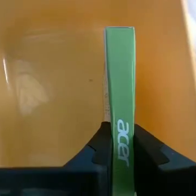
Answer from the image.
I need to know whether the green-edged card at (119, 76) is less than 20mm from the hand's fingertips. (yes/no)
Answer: No
